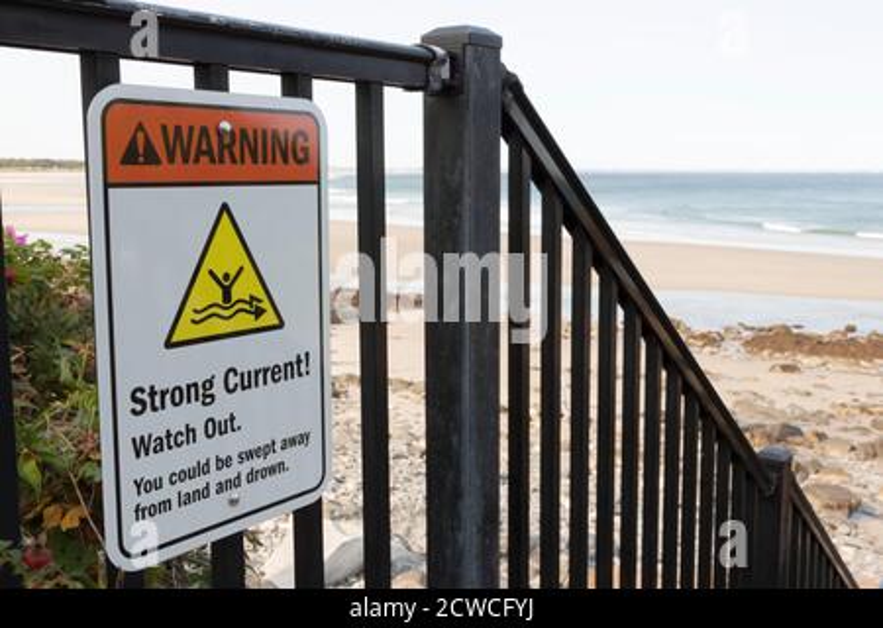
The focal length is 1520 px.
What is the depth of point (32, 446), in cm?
135.2
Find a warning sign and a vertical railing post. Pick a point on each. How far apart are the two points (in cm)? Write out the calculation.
Warning sign: pixel (208, 314), depth ≈ 111.4 cm
Vertical railing post: pixel (462, 336), depth ≈ 140.1 cm
Offset in the image plane ≈ 19.1 cm
Depth offset = 140.1 - 111.4 = 28.7 cm
Distance = √(offset in the image plane² + depth offset²) = √(19.1² + 28.7²) = 34.5 cm
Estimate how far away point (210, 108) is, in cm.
110.4
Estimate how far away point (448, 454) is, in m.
1.418
